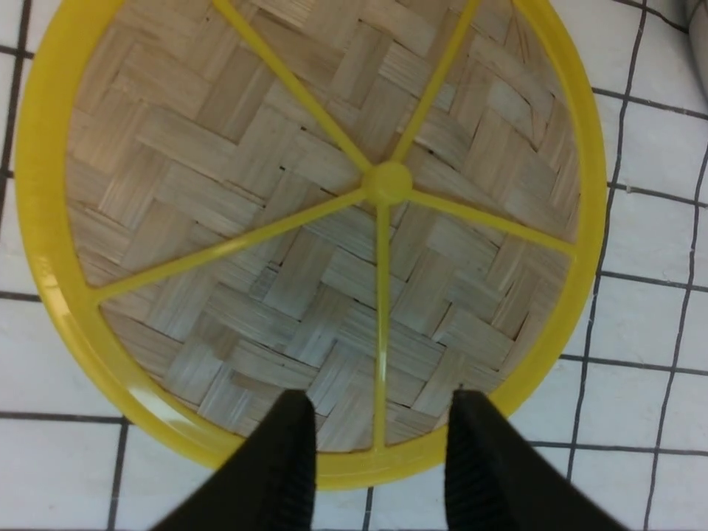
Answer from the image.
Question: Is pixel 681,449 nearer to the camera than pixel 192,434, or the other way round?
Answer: pixel 192,434

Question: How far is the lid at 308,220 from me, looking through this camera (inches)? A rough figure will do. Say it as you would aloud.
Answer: eight inches

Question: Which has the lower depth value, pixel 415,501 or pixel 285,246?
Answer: pixel 285,246

